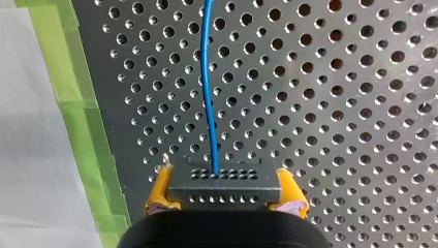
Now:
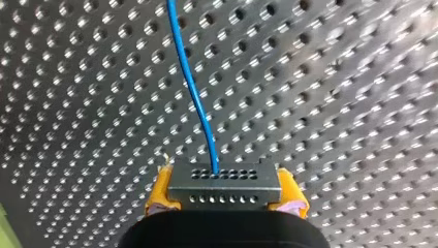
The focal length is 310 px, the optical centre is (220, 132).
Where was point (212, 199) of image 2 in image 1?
moved
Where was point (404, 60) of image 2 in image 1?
out of view
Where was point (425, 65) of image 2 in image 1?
out of view
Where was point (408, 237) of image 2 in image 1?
out of view
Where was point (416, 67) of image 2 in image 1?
out of view
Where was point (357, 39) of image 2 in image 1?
out of view
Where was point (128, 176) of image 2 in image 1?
hidden
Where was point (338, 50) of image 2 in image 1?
out of view
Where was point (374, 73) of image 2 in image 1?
out of view
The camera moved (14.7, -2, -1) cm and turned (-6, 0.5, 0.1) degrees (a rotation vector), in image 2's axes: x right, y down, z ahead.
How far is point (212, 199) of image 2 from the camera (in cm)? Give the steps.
Match in image 1: it moved, so can't triangulate
Estimated depth ≈ 11.2 cm
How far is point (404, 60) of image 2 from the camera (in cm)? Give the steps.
Match in image 1: out of view, so can't triangulate
Estimated depth ≈ 19.7 cm
